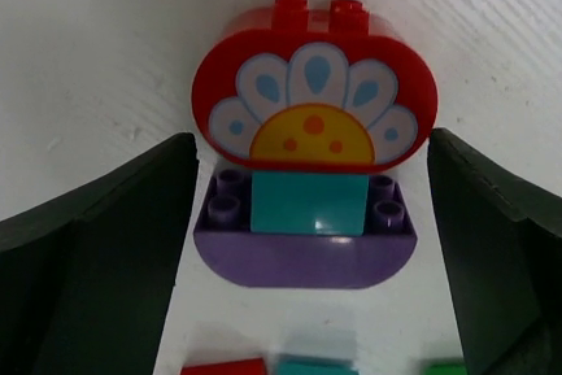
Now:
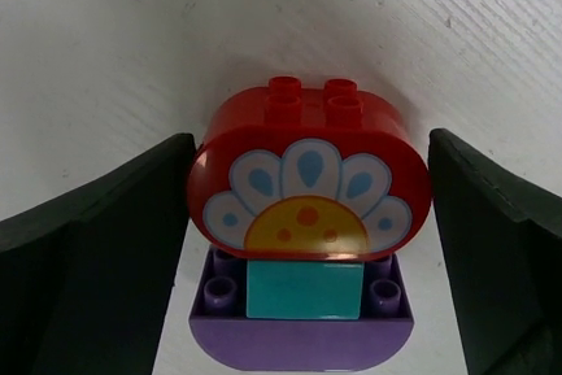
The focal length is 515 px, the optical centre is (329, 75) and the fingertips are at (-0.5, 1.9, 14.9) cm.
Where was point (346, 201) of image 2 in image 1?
[352, 109]
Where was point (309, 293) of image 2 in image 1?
[314, 208]
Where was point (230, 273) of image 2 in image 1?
[234, 193]
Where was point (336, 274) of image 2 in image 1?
[341, 187]
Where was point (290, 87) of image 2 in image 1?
[295, 3]
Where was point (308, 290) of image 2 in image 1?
[313, 203]
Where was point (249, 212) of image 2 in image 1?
[256, 119]
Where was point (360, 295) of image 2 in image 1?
[364, 211]
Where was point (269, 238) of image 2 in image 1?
[275, 147]
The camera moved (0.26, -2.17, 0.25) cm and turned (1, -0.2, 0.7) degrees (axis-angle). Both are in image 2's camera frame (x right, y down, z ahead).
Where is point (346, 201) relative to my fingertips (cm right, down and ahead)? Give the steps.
Same point in image 1: (352, 109)
Lens distortion: small
With the camera's turn undone = (352, 109) rotated by (-1, 0.2, -0.7) degrees = (354, 118)
Parallax in y = 118 - 201 = -83 px
Pixels from centre = 118 - 75 = 43 px
Depth = (focal length * move down - pixels from centre * move ahead) / parallax = (515 * (-2.17) - 43 * 0.25) / (-83) = (-1117.55 - 10.75) / (-83) = -1128.3 / (-83) = 13.6 cm
Right of the camera = (x - centre x) * depth / focal length = (346 - 329) * 13.6 / 515 = 0.4 cm
Down from the camera = (y - centre y) * depth / focal length = (201 - 75) * 13.6 / 515 = 3.3 cm
From the fingertips = (right, down, depth) - fingertips = (0.4, 3.3, 13.6) - (-0.5, 1.9, 14.9) = (0.9, 1.4, -1.3) cm
Between the fingers? yes
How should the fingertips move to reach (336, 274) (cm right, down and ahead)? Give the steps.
Same point in image 1: (341, 187)
Lens distortion: small
With the camera's turn undone = (341, 187) rotated by (-1, 0.2, -0.7) degrees = (344, 196)
Parallax in y = 196 - 274 = -78 px
Pixels from centre = 196 - 75 = 121 px
Depth = (focal length * move down - pixels from centre * move ahead) / parallax = (515 * (-2.17) - 121 * 0.25) / (-78) = (-1117.55 - 30.25) / (-78) = -1147.8 / (-78) = 14.7 cm
Right of the camera = (x - centre x) * depth / focal length = (336 - 329) * 14.7 / 515 = 0.2 cm
Down from the camera = (y - centre y) * depth / focal length = (274 - 75) * 14.7 / 515 = 5.7 cm
From the fingertips = (right, down, depth) - fingertips = (0.2, 5.7, 14.7) - (-0.5, 1.9, 14.9) = (0.7, 3.8, -0.2) cm
Between the fingers? no
